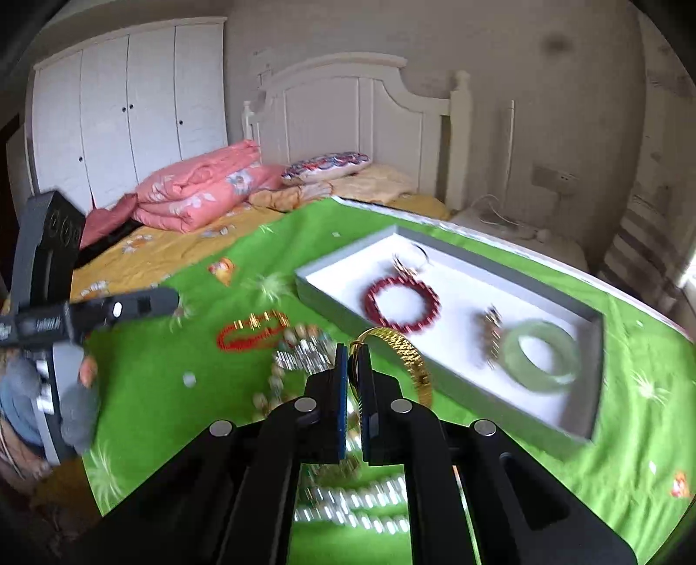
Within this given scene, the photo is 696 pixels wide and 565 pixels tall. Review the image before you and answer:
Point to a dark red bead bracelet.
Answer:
(403, 304)

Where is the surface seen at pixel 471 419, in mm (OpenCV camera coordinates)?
(85, 92, 157)

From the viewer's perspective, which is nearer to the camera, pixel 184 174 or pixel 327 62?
pixel 184 174

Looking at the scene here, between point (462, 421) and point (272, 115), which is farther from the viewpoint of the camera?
point (272, 115)

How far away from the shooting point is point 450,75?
0.745 metres

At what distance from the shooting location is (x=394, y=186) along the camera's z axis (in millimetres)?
995

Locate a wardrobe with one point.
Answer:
(130, 109)

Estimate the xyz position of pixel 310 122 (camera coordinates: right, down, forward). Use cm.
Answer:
(-21.5, -89.2, 124.6)

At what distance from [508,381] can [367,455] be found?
166 mm

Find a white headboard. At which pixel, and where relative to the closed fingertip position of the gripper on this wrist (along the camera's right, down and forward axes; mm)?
[349,109], offset (-6, -880, 939)

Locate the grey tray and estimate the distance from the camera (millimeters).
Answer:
[349, 256], 305 millimeters

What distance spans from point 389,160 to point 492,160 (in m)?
0.453

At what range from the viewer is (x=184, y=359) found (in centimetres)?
20.5

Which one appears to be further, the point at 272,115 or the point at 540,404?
the point at 272,115

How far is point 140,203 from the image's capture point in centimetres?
95.7

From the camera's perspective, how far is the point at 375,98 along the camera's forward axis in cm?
96.1

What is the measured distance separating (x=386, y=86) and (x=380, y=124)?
186 millimetres

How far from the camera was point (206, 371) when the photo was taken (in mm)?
196

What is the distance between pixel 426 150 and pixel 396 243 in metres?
0.826

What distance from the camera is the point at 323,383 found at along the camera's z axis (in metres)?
0.094

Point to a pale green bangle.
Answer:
[542,356]

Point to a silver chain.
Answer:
[349, 499]

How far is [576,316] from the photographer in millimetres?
213
